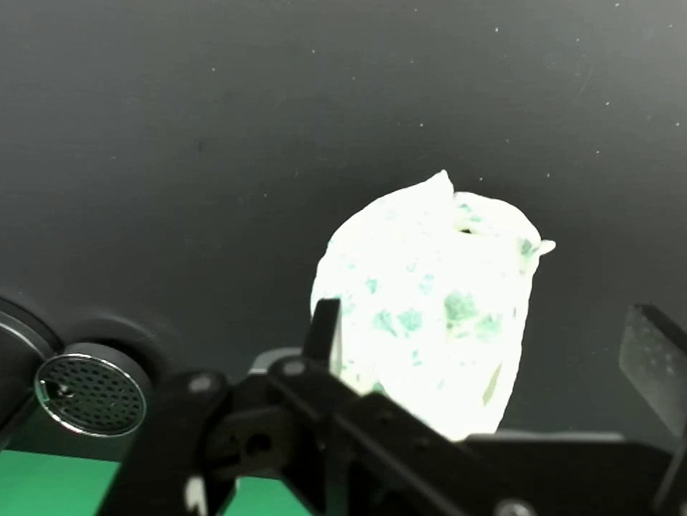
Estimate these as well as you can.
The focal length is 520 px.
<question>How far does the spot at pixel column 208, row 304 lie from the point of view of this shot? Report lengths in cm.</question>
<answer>I'd say 43.4 cm.</answer>
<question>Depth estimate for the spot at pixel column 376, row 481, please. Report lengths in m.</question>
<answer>Close to 0.095 m.</answer>
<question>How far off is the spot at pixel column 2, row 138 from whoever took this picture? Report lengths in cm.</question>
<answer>About 38.0 cm from the camera.</answer>
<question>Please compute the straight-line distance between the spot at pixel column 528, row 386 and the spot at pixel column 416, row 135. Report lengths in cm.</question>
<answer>About 24.4 cm, straight-line.</answer>
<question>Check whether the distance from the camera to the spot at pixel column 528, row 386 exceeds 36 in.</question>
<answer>No.</answer>
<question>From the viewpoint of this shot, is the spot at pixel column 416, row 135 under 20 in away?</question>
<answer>Yes.</answer>
